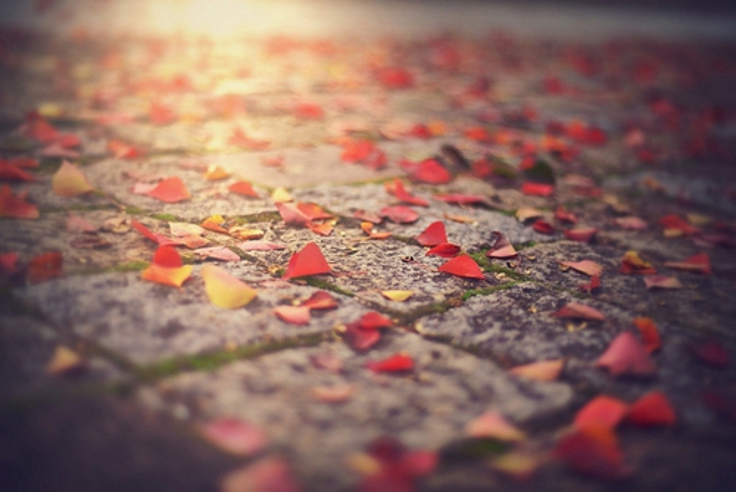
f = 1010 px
What's the z-distance of the red petal at pixel (592,452) from the camera?
[A] 42.5 cm [B] 24.5 cm

[A]

depth of the stone paving block at pixel (175,313)
[A] 50.5 cm [B] 26.2 cm

[A]

How far does the camera sit from the orange petal at pixel (493,427)?
[A] 44.0 cm [B] 28.0 cm

[A]

what depth is the yellow petal at pixel (225,289) at
[A] 52.9 cm [B] 96.5 cm

[A]

how far is the scattered flower petal at pixel (234,436) from the spot at (442,339) in real life
[A] 8.9 cm [B] 14.0 cm

[B]

Estimate depth: the scattered flower petal at pixel (234,436).
[A] 64.8 cm [B] 42.0 cm

[B]

What's the z-distance of the spot at (343,332) from the camera?
[A] 33.3 cm [B] 79.6 cm [C] 51.5 cm

[C]

